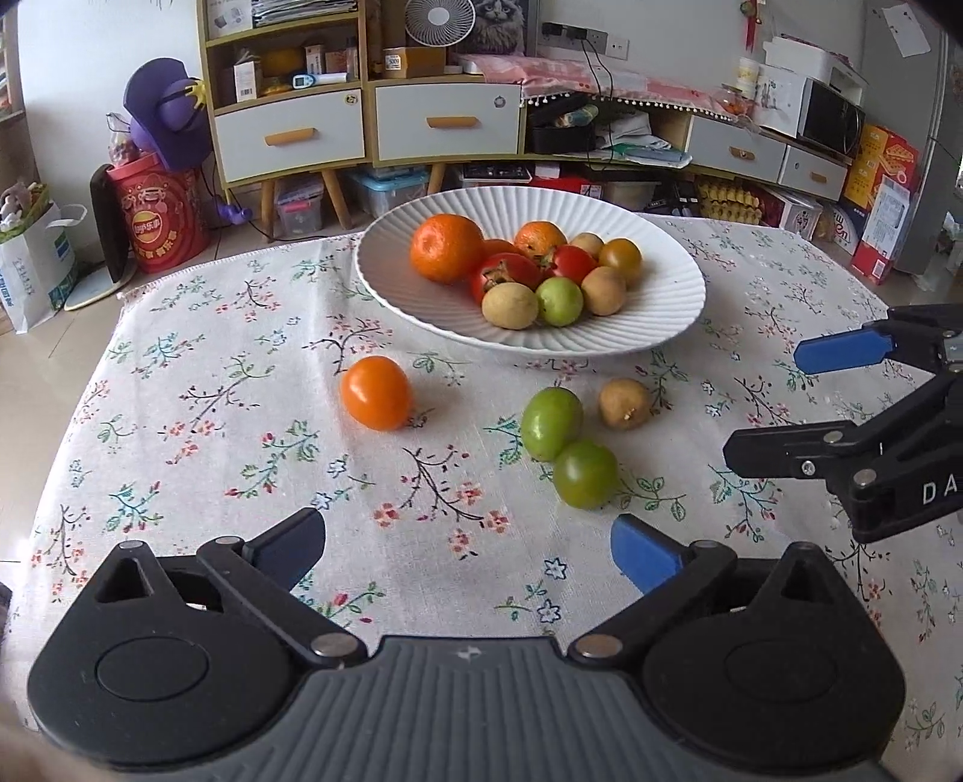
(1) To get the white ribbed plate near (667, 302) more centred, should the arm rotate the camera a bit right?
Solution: yes
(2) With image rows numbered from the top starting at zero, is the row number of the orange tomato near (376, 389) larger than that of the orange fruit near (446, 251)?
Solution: yes
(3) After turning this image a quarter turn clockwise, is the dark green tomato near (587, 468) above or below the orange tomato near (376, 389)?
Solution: below
